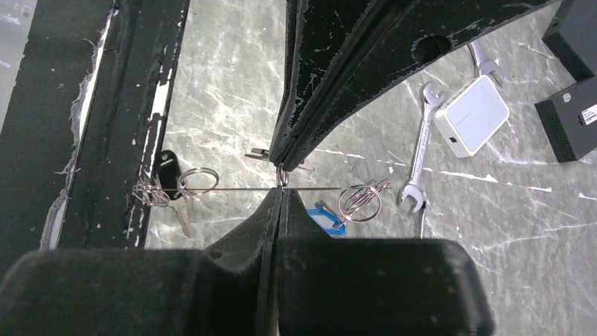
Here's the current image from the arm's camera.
Of the wrench @ 412,191 and the small silver key @ 177,204, the manipulator's fingertips sit nearer to the small silver key.
